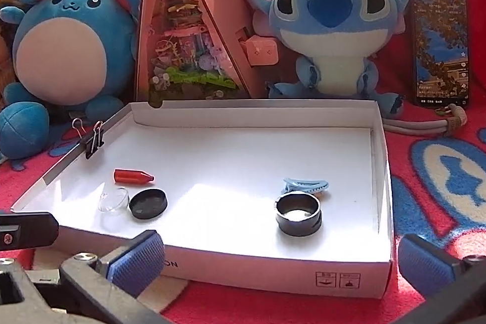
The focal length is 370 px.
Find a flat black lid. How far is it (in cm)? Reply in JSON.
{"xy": [148, 204], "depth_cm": 29.7}
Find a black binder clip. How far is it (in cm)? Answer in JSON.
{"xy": [93, 139], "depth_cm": 35.8}
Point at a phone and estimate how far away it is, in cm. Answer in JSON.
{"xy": [441, 47], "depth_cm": 43.7}
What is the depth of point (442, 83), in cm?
44.2
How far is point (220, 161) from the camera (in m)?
0.362
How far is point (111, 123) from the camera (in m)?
0.401
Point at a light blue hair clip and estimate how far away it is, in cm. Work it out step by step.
Position in the image: (306, 185)
Edge pixels: (284, 185), (328, 185)
Size in the image = 328 - 284 = 44 px
Physical size: about 3.6 cm
Depth = focal length * physical size / size in the image = 370 * 3.6 / 44 = 30.3 cm
